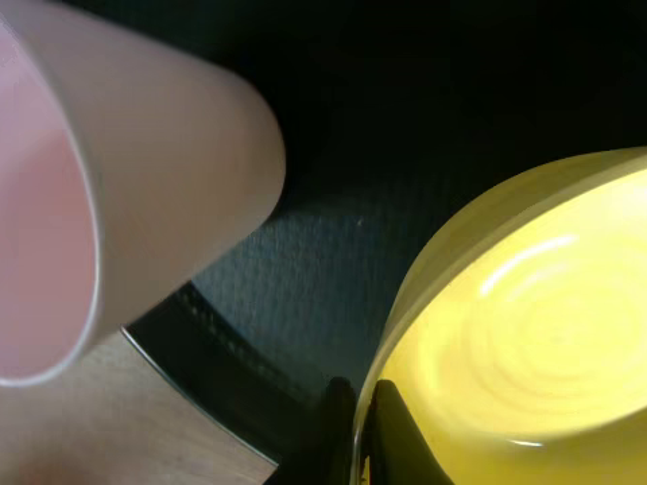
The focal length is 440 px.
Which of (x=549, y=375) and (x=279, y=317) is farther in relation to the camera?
(x=279, y=317)

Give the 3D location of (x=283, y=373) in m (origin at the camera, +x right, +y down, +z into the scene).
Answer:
(-0.015, 0.052, 0.175)

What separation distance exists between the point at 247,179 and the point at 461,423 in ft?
0.31

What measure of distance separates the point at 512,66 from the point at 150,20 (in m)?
0.12

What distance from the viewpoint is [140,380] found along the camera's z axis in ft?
0.71

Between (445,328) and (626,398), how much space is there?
0.06m

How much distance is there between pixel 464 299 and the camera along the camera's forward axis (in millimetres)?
120

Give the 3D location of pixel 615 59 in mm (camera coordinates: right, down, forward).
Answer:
(74, -46, 104)

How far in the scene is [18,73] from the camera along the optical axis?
11.1cm

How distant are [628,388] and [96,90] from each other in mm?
148

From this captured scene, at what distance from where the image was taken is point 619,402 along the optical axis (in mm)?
120

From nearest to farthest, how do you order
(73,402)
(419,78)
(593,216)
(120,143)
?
(120,143), (593,216), (419,78), (73,402)

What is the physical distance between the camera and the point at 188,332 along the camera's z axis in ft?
0.59

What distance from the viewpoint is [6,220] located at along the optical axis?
10.9 cm

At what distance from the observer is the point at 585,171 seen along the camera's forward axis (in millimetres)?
106

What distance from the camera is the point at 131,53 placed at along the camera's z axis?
90mm

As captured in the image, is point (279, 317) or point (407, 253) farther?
point (279, 317)

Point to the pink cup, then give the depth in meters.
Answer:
(53, 189), 0.117 meters
